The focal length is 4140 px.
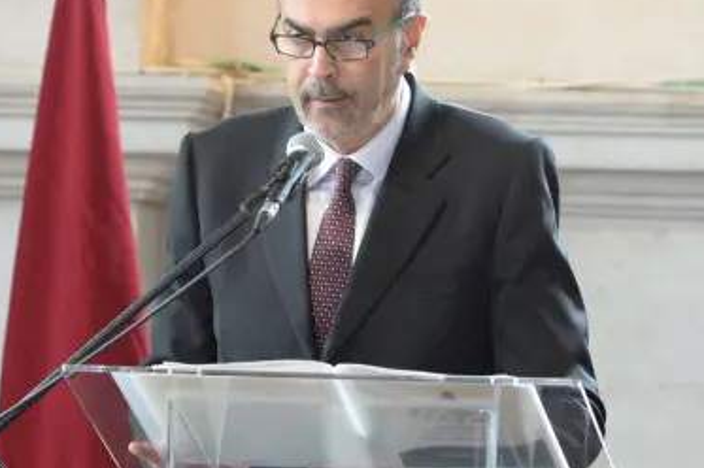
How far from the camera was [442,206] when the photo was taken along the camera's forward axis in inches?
236

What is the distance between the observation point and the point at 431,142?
608 centimetres

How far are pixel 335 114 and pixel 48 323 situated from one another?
2256mm

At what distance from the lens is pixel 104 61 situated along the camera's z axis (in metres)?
8.04

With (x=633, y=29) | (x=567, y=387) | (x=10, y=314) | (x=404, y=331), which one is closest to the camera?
(x=567, y=387)

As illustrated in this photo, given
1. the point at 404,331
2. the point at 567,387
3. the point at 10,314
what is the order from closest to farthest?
the point at 567,387 → the point at 404,331 → the point at 10,314

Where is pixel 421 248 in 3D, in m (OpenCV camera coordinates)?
(0.10, 0.02, 5.96)

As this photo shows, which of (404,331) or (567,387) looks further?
(404,331)

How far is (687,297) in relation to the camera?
9.18 metres

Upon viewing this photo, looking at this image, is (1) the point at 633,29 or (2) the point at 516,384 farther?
(1) the point at 633,29

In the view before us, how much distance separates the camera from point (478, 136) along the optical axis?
612 centimetres

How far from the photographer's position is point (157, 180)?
9.06 meters

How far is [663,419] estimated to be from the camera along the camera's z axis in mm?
9196

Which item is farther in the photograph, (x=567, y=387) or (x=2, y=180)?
(x=2, y=180)

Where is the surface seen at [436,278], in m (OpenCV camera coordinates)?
(0.12, 0.06, 5.94)

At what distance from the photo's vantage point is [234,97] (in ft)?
30.1

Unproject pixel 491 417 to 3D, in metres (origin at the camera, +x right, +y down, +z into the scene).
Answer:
(0.16, 0.22, 4.89)

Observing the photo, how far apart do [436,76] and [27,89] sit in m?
0.97

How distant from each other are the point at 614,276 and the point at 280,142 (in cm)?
307

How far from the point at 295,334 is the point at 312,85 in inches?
17.5

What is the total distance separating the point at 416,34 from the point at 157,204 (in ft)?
10.4

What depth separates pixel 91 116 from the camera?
799 cm

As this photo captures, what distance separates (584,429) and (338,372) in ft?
1.47
